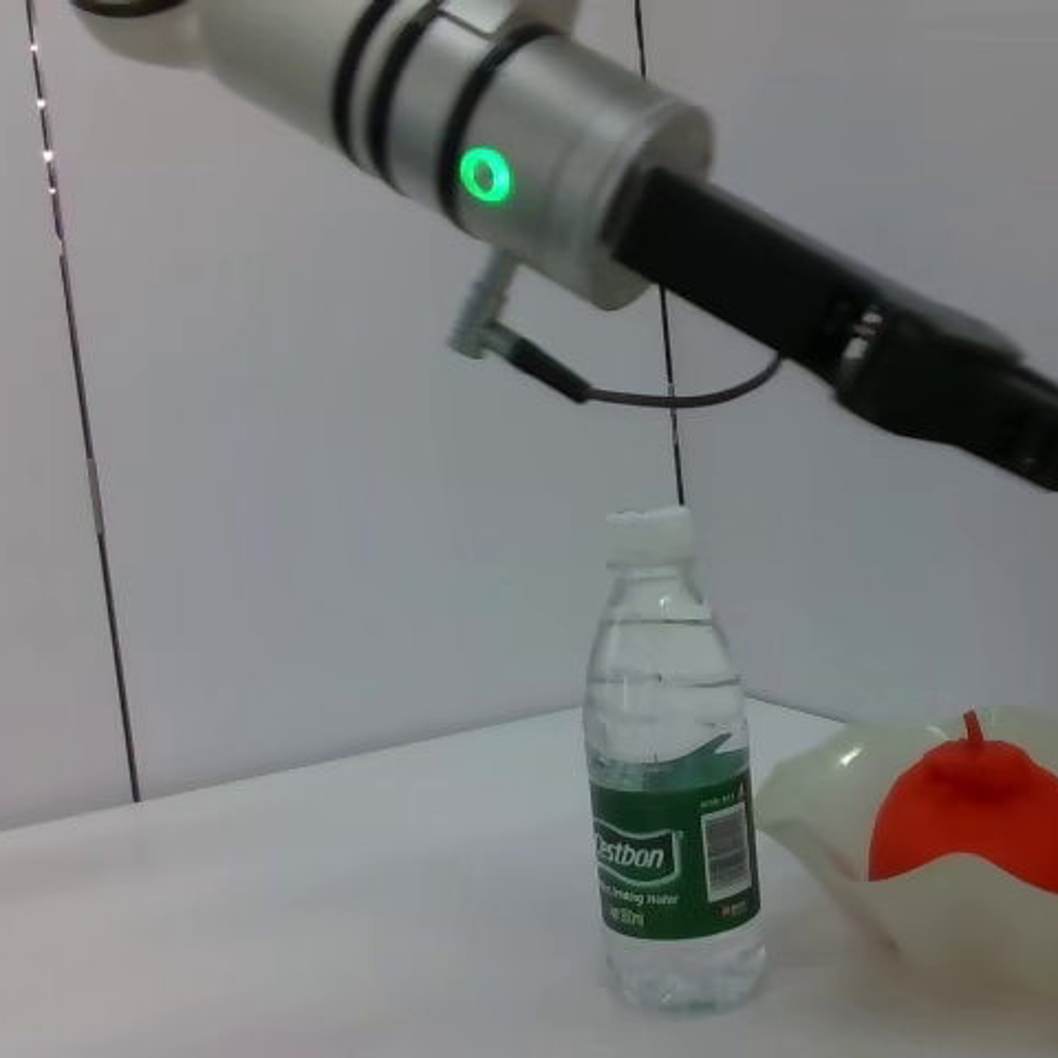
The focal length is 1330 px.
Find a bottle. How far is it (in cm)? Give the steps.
Location: (664, 715)
Endpoints: (647, 514), (689, 1011)
Size in pixels = √((689 − 647)² + (1011 − 514)²) = 499 px
Actual size ≈ 17.6 cm
Distance from the camera = focal length × actual size ÷ size in pixels = 1330 × 17.6 ÷ 499 = 46.9 cm
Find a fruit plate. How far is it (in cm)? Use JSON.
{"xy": [962, 920], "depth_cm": 44.3}
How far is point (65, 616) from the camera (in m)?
0.80
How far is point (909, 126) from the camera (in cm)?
73.3
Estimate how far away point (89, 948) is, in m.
0.58
